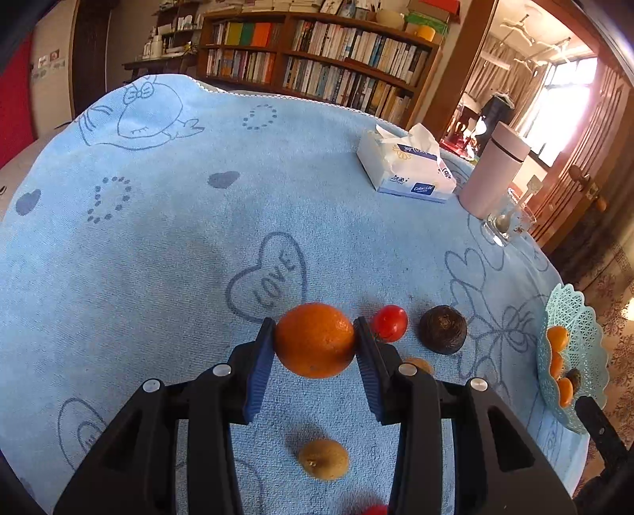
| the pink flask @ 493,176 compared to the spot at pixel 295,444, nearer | The spot at pixel 295,444 |
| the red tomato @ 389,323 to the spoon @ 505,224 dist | 29.8 centimeters |
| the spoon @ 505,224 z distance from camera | 29.2 centimeters |
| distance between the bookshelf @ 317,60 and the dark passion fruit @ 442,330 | 143.2 centimeters |
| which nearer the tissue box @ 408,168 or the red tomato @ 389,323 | The red tomato |
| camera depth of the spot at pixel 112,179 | 18.1 centimeters |
